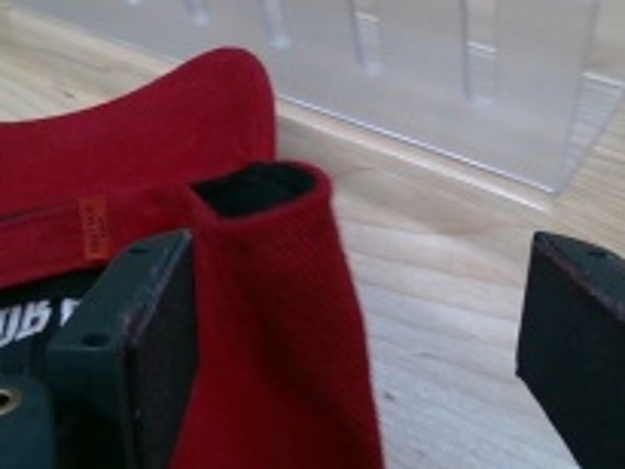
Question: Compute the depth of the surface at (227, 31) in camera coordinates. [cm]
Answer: 25.4 centimetres

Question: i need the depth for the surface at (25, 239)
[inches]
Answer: 7.4 inches

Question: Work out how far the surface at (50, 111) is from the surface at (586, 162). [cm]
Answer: 21.1 centimetres

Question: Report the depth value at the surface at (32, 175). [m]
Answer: 0.232 metres

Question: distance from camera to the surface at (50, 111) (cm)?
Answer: 27.9 centimetres

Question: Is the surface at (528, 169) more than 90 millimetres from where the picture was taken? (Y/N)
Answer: Y

